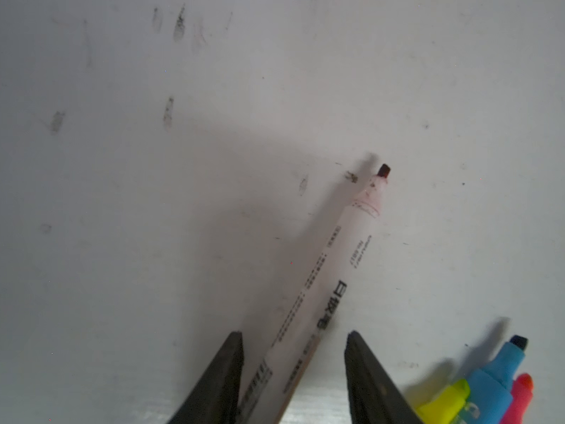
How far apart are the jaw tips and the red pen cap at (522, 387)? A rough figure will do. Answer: Estimated at 11 centimetres.
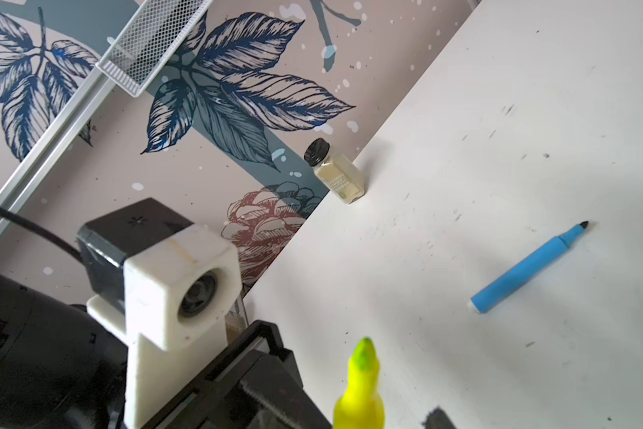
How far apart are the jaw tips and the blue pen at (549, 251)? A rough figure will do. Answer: Estimated at 27 centimetres.
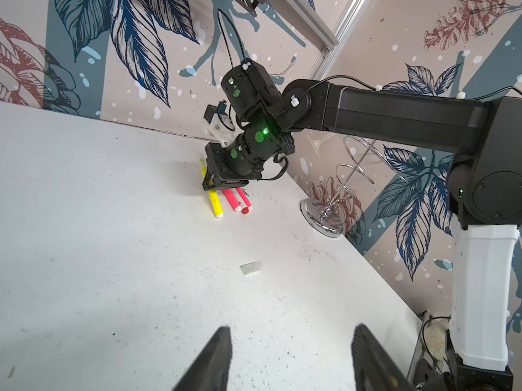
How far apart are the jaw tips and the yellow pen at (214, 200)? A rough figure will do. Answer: Estimated at 41 centimetres.
